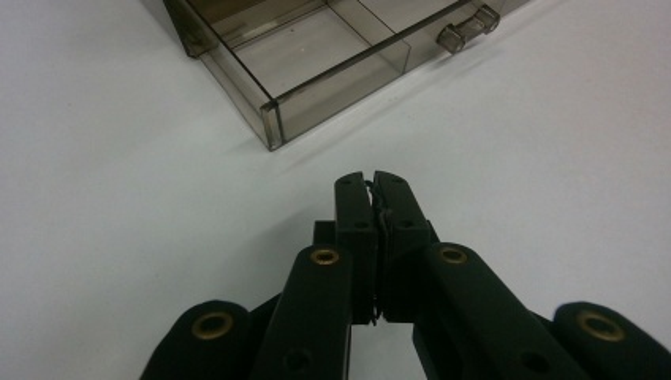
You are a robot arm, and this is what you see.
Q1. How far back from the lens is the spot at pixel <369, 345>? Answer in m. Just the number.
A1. 0.121

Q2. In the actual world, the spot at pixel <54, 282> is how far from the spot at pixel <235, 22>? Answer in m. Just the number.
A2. 0.151

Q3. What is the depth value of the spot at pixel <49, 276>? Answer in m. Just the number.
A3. 0.131

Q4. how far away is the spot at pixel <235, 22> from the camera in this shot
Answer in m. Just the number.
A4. 0.191

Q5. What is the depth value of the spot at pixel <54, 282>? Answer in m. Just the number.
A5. 0.130

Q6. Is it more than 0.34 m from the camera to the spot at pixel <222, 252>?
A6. No

